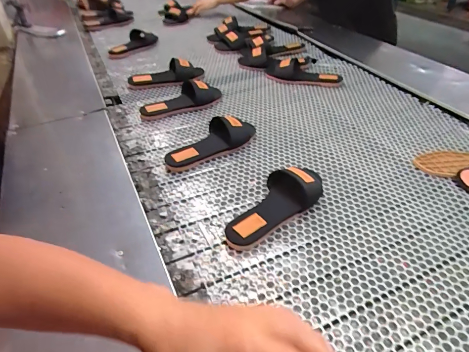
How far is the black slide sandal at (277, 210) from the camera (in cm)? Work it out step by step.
Opposite edges: (225, 239), (319, 175)
Physical size ≈ 21.6 cm
Size in pixels = √((319 - 225)² + (239 - 175)²) = 114 px
Focal length ≈ 320 px
Distance from the camera = focal length × physical size / size in pixels = 320 × 21.6 / 114 = 60.6 cm
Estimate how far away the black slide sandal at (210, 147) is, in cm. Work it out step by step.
Opposite edges: (166, 166), (251, 124)
Physical size ≈ 22.5 cm
Size in pixels = √((251 - 166)² + (166 - 124)²) = 95 px
Distance from the camera = focal length × physical size / size in pixels = 320 × 22.5 / 95 = 75.8 cm
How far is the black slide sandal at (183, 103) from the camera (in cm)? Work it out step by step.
Opposite edges: (139, 110), (221, 91)
Physical size ≈ 24.1 cm
Size in pixels = √((221 - 139)² + (110 - 91)²) = 84 px
Distance from the camera = focal length × physical size / size in pixels = 320 × 24.1 / 84 = 91.8 cm
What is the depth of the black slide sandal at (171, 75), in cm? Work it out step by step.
Opposite edges: (130, 88), (201, 67)
Physical size ≈ 23.8 cm
Size in pixels = √((201 - 130)² + (88 - 67)²) = 74 px
Distance from the camera = focal length × physical size / size in pixels = 320 × 23.8 / 74 = 102.9 cm
